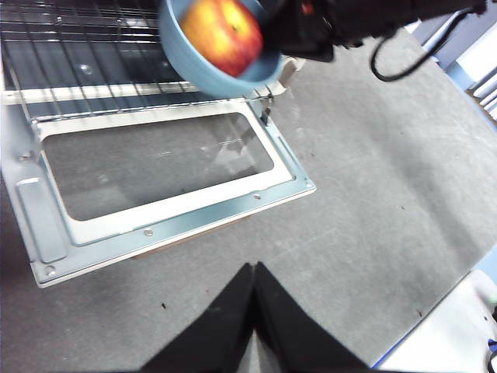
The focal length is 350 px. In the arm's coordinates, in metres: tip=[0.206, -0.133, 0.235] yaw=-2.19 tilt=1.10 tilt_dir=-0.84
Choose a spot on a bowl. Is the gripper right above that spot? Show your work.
Bowl: at (195, 65)
Spot straight below the gripper: below the picture
Gap right in the picture ≈ -0.026 m
Gap up in the picture ≈ 0.223 m
Picture right, in the arm's axes = (cos(yaw), sin(yaw)) = (cos(-2.19), sin(-2.19)) = (-0.580, -0.814)
Picture up, in the arm's axes = (-sin(yaw), cos(yaw)) = (0.814, -0.580)
Move = gap right * picture right + gap up * picture up = -0.026 * (-0.580, -0.814) + 0.223 * (0.814, -0.580) = (0.197, -0.108) m
New position = tip + move = (0.206, -0.133) + (0.197, -0.108) = (0.403, -0.241) m
Length of the move = sqrt(0.197^2 + (-0.108)^2) = 0.225 m
Lined up (within 0.02 m)? 0.225 >= 0.02, so no
